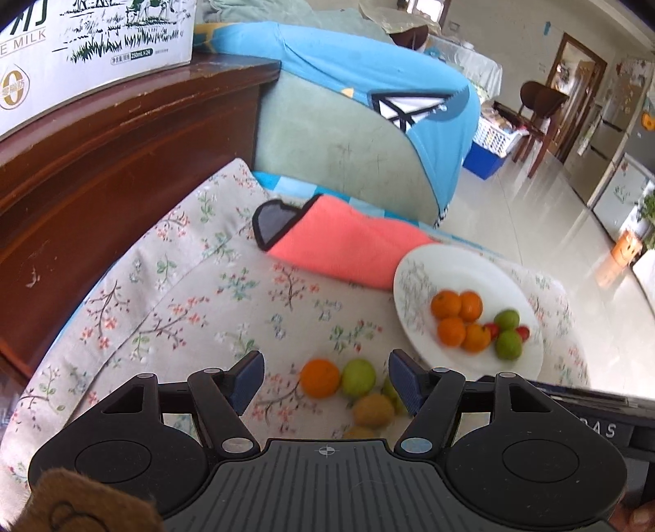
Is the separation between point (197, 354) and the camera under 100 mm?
No
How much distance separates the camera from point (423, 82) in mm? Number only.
324
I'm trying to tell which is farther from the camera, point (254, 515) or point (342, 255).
point (342, 255)
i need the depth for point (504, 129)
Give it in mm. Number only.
1338
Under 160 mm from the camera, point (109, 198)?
No
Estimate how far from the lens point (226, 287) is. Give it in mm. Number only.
286
